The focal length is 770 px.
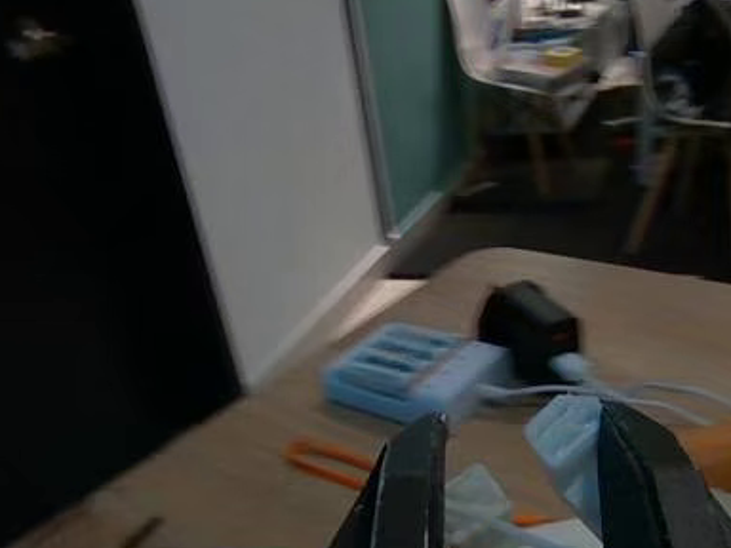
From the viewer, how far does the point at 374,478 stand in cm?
8.9

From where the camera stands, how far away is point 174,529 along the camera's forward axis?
326 mm

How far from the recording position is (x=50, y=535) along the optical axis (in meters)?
0.334

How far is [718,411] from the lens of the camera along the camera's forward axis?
1.107 ft

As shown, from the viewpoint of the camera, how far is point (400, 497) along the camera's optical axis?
0.273 feet

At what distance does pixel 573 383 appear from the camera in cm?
35.1

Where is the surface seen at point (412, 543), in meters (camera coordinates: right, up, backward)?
(0.005, -0.027, -0.076)

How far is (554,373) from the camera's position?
356 mm

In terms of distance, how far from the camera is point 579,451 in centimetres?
10.1

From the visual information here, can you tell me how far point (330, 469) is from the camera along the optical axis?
35.1cm

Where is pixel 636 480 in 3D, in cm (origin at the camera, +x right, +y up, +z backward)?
(3.0, -2.3, -8.2)

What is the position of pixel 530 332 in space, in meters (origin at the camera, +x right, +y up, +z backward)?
(0.079, -0.028, -0.366)
